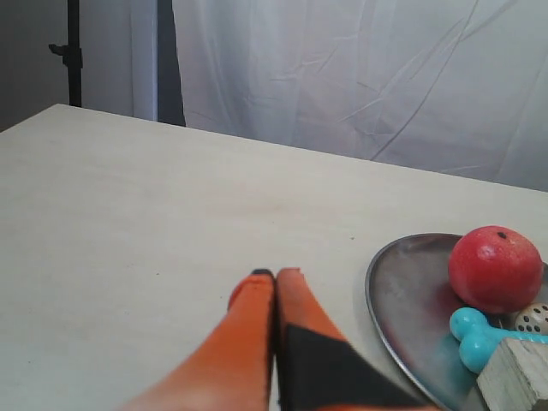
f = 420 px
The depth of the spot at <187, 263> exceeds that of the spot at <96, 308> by 6.5 centimeters.
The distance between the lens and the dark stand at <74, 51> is 88.6 centimeters.
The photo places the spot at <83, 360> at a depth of 31.4 centimeters.
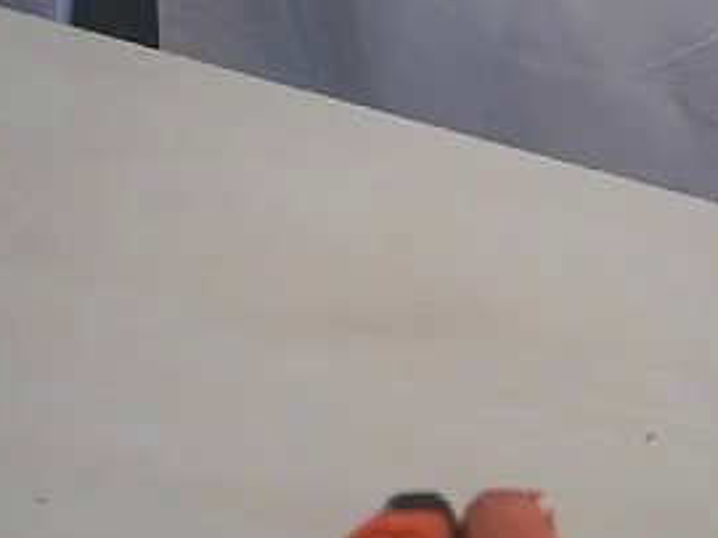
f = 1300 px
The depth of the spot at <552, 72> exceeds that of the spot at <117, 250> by 29.1 centimeters.
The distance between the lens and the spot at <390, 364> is 50.8 centimeters.
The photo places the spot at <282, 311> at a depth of 52.4 centimeters.
